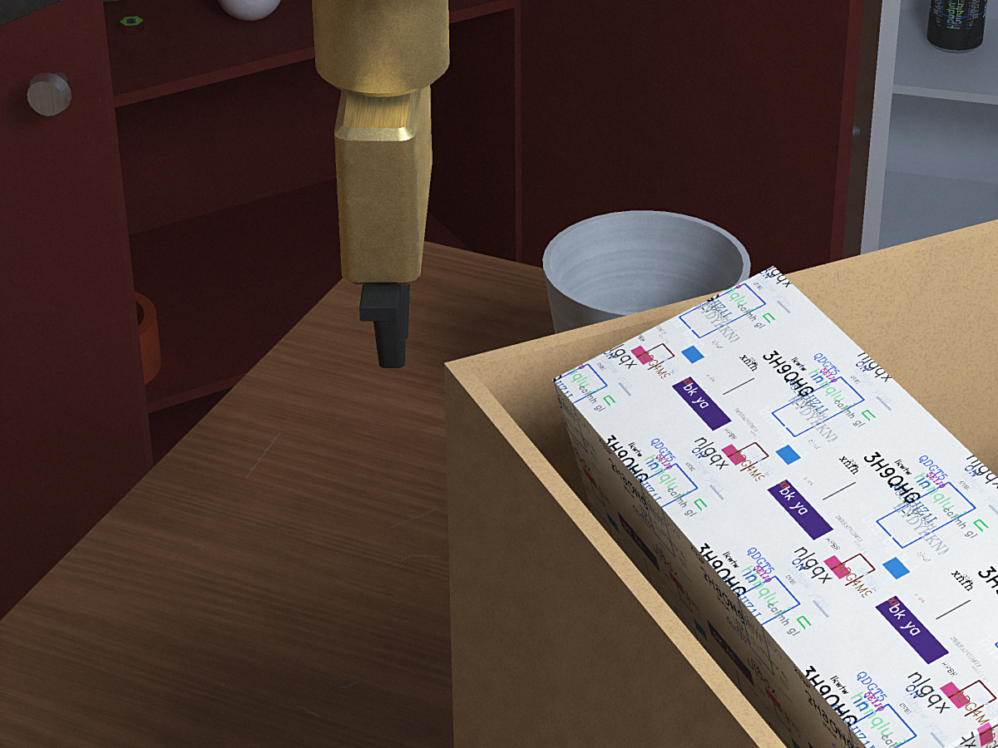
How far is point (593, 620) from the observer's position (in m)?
0.623

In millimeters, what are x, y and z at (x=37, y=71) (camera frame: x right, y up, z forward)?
(-293, 192, 1518)

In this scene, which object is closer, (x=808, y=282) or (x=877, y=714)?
(x=877, y=714)

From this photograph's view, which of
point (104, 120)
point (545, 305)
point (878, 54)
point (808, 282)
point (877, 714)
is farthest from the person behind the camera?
point (878, 54)

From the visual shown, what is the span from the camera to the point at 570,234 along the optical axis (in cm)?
101.5

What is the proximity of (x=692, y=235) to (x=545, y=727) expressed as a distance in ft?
1.273

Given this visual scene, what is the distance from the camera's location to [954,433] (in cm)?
78.0

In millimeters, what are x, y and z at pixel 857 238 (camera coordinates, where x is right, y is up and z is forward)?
(281, 106, 1869)

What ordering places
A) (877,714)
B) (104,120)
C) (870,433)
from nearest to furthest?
(877,714)
(870,433)
(104,120)

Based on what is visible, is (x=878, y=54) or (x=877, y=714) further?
(x=878, y=54)

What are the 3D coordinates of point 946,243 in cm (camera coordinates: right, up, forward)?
(13.7, 4.0, 73.5)

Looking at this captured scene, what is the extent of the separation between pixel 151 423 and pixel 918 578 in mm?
1778

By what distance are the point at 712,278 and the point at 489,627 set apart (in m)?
0.355

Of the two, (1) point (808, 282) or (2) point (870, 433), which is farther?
(1) point (808, 282)

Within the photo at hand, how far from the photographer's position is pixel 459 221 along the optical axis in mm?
2153

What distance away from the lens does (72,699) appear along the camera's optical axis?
894 millimetres

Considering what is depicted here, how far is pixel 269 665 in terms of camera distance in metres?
0.909

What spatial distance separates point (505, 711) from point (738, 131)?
113.7 centimetres

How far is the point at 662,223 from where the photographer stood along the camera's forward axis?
1.028m

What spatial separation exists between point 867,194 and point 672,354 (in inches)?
47.99

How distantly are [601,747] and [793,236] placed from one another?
118.3 cm

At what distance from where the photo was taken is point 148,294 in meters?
2.090

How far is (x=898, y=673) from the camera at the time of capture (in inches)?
21.60
